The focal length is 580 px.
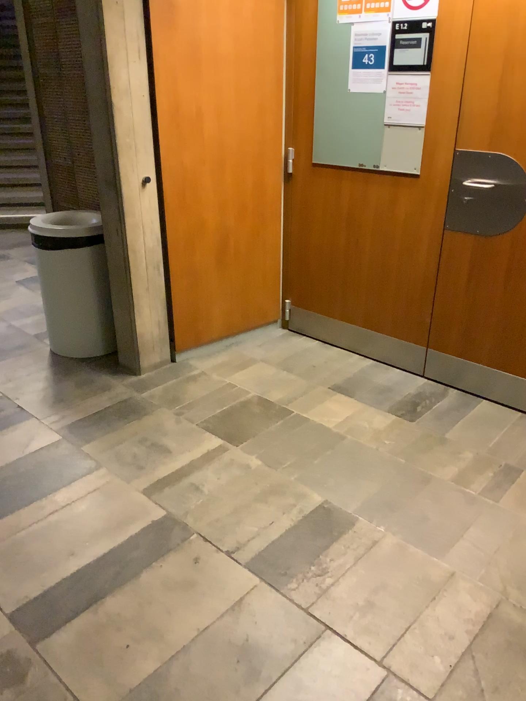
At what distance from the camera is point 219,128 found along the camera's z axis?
2908mm

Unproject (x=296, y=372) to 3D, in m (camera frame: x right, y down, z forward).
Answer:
(0.18, 0.16, 3.10)

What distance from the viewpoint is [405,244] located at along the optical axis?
2.89 metres

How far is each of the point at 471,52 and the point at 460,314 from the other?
1141 mm

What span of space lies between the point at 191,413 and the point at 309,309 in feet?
3.61

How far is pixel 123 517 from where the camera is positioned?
2.07m

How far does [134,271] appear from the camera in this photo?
2895 mm

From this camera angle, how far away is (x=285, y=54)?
9.68 feet

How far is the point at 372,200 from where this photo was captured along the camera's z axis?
2.94 metres

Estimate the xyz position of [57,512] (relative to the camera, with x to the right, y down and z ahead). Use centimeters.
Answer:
(-74, 61, 209)

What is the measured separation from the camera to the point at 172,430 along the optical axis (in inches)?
102

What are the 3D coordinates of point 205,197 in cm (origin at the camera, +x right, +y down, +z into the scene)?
(-29, -75, 299)

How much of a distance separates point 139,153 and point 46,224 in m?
0.71

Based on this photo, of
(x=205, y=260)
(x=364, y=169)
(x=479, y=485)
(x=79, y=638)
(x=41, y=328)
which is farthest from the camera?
(x=41, y=328)

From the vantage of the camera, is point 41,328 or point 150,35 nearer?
point 150,35

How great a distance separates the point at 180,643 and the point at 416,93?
7.79ft

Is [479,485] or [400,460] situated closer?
[479,485]

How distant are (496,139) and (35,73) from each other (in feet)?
8.44

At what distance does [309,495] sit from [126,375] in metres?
1.32

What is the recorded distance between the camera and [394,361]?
3.15 meters

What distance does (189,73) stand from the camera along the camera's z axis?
270 centimetres

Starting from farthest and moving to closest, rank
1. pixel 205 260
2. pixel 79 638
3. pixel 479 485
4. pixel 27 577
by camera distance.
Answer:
pixel 205 260
pixel 479 485
pixel 27 577
pixel 79 638

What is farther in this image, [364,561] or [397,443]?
[397,443]
